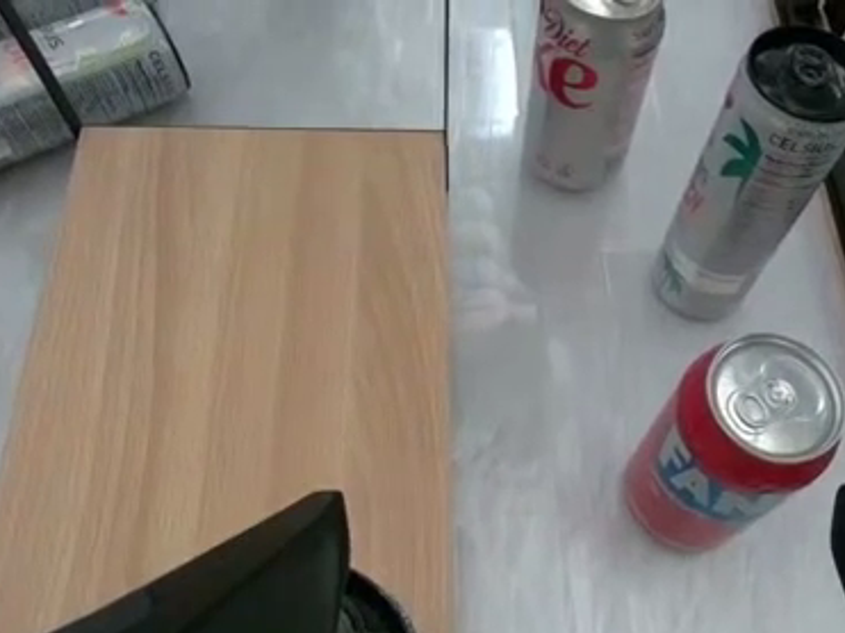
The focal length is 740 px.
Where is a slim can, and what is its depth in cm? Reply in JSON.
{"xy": [802, 89], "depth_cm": 30.3}
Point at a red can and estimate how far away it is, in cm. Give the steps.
Location: (741, 440)
Endpoints: (685, 374), (774, 504)
Apparent size = sqrt((774 - 685)**2 + (504 - 374)**2) = 158 px
Actual size ~ 6.1 cm
Distance = focal length * actual size / apparent size = 740 * 6.1 / 158 = 28.6 cm
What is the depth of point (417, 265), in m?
0.380
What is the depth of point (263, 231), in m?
0.379
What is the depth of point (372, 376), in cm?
35.2
